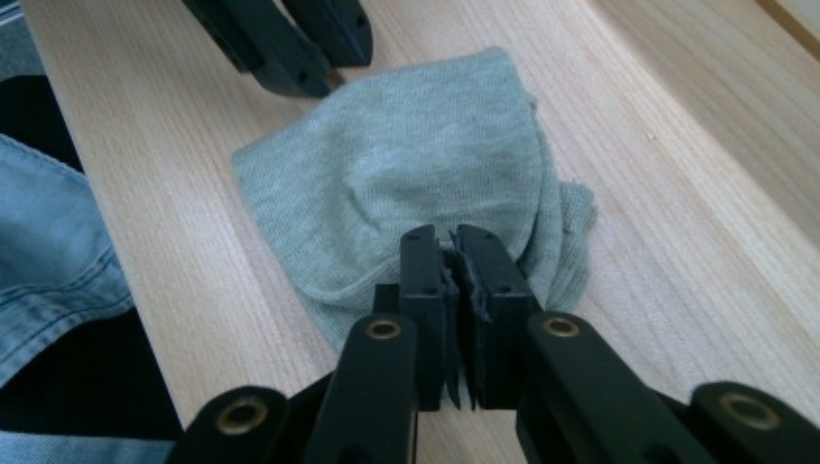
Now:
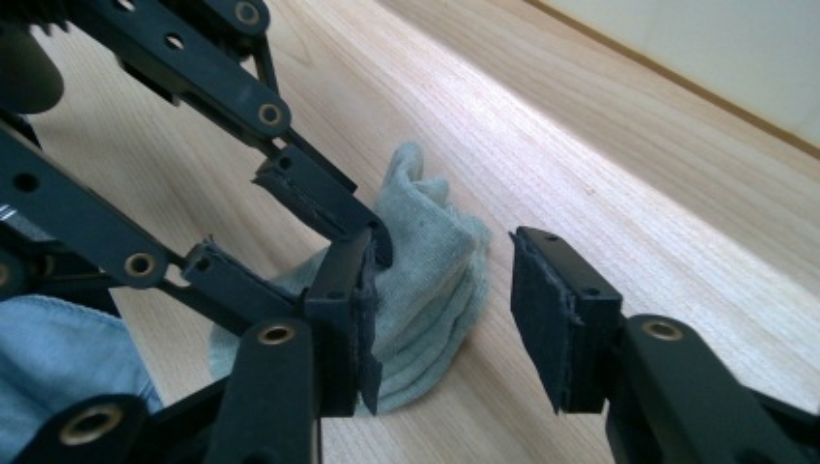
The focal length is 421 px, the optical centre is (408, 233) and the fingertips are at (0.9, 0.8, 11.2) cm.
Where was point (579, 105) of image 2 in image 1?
[663, 31]
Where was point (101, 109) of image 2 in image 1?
out of view
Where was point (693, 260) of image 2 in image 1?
[745, 237]
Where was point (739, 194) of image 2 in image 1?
[817, 174]
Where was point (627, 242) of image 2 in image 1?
[678, 204]
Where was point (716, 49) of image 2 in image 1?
out of view
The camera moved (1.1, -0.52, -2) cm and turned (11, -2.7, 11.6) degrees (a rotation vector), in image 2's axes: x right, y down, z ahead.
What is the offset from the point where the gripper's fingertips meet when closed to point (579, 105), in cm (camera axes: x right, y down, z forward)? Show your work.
Same point in image 1: (663, 31)
Lens distortion: small
With the camera's turn undone = (663, 31) rotated by (-11, 2.7, -11.6) degrees = (633, 74)
Shift in x = 633 - 579 = 54 px
Pixels from centre = 633 - 408 = 225 px
Depth = (focal length × move right - pixels from centre × move ahead) / shift = (421 × 1.1 - 225 × (-2)) / 54 = (463.1 - (-450)) / 54 = 913.1 / 54 = 16.9 cm
Right of the camera = (x - centre x) × depth / focal length = (579 - 408) × 16.9 / 421 = 6.9 cm
Down from the camera = (y - centre y) × depth / focal length = (105 - 233) × 16.9 / 421 = -5.1 cm
Offset = (right, down, depth) - fingertips = (6.9, -5.1, 16.9) - (0.9, 0.8, 11.2) = (6.0, -5.9, 5.7) cm
Between the fingers? no
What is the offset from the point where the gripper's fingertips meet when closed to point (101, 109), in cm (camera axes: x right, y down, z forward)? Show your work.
Same point in image 1: out of view, so can't triangulate
Depth by eye ≈ 21.4 cm
Right of the camera ≈ -15.8 cm
Down from the camera ≈ -6.4 cm
Offset = (right, down, depth) - fingertips = (-15.8, -6.4, 21.4) - (0.9, 0.8, 11.2) = (-16.7, -7.2, 10.2) cm
Between the fingers? no
